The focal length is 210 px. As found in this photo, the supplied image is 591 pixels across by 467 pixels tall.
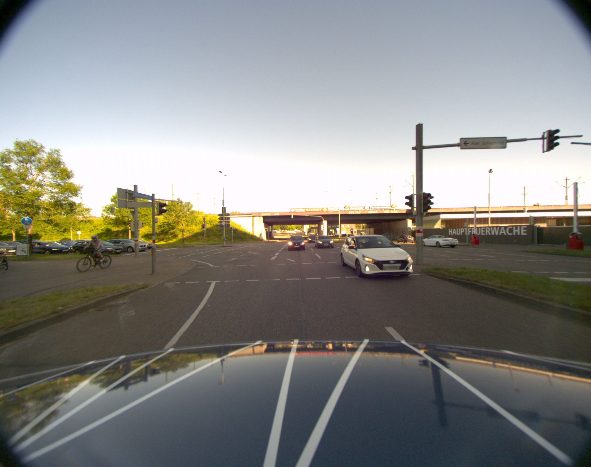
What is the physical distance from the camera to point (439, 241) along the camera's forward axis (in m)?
23.7

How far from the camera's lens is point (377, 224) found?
66.0 metres

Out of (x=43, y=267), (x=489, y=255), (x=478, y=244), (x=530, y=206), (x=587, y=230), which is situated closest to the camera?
(x=43, y=267)

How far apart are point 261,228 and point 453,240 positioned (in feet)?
130

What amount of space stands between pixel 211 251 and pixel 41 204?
13286mm

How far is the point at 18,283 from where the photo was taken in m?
7.58

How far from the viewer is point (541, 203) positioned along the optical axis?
44.7 meters

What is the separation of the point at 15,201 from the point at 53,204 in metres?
2.81

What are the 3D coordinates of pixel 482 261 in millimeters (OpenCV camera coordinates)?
(9626, 1351, 10762)

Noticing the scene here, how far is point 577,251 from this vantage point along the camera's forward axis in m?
15.6

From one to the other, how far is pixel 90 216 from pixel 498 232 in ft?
267

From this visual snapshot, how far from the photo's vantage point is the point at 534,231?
78.0 ft

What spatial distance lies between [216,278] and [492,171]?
4868cm

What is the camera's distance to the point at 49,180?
20157 millimetres

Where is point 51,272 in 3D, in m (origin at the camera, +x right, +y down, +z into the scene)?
(-11.75, 1.76, 9.93)

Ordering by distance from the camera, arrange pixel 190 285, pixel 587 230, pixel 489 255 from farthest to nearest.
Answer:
1. pixel 587 230
2. pixel 489 255
3. pixel 190 285

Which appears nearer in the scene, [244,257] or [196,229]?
[244,257]

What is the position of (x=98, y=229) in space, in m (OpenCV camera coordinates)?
(-49.54, -1.71, 51.99)

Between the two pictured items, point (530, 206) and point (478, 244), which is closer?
point (478, 244)

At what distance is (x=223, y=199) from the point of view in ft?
94.7

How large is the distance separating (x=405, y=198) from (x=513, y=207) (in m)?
55.8

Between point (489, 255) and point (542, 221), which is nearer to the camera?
point (489, 255)

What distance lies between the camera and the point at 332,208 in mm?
50044
